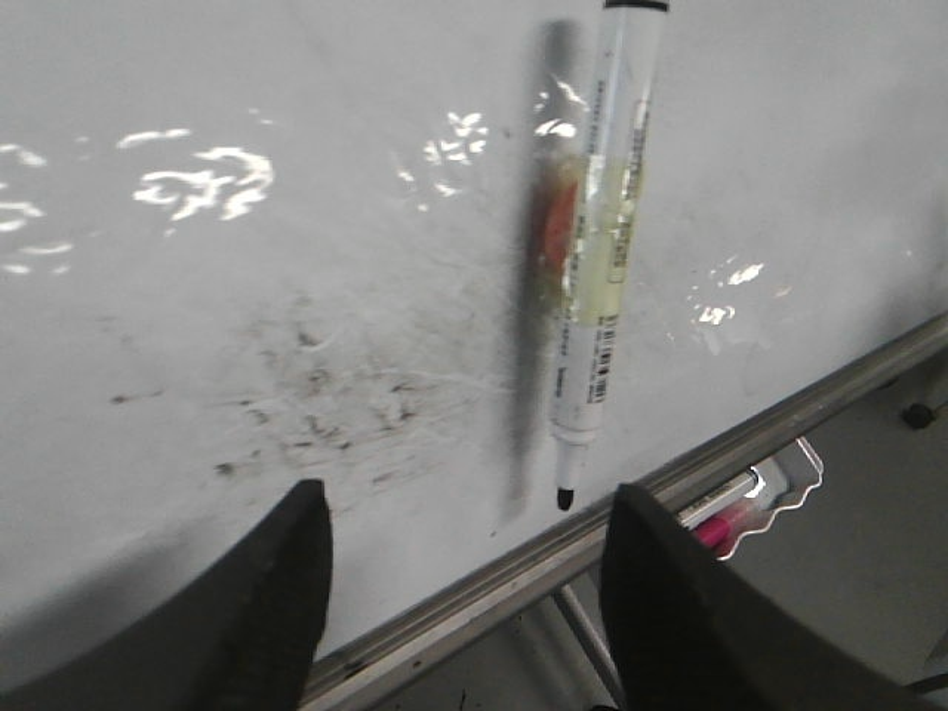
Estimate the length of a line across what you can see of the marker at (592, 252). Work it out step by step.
True size ≈ 1.5 cm
Endpoints: (569, 249), (627, 258)
Size in pixels = √((627 − 569)² + (258 − 249)²) = 59 px
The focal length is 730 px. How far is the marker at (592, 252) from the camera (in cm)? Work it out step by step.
Distance = focal length × true size ÷ size in pixels = 730 × 1.5 ÷ 59 = 18.6 cm
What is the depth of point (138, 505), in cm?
15.3
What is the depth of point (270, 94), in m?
0.150
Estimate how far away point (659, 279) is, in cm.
24.5
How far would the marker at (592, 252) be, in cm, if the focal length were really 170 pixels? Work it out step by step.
Distance = focal length × true size ÷ size in pixels = 170 × 1.5 ÷ 59 = 4.3 cm
